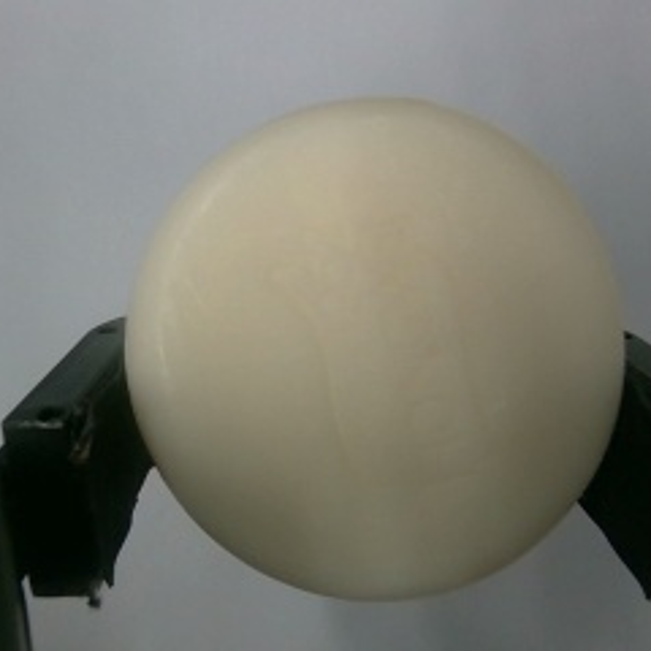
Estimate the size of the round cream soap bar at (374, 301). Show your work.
Actual span: about 5.6 cm
Edges: (374, 101), (374, 598)
Apparent span = 598 - 101 = 497 px
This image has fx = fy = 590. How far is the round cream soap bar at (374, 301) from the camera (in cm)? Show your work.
Distance = focal length * actual span / apparent span = 590 * 5.6 / 497 = 6.6 cm
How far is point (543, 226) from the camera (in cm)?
6.3
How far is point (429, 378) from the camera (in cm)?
6.1
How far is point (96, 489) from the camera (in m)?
0.07
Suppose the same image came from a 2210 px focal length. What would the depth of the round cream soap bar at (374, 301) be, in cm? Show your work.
Distance = focal length * actual span / apparent span = 2210 * 5.6 / 497 = 24.9 cm
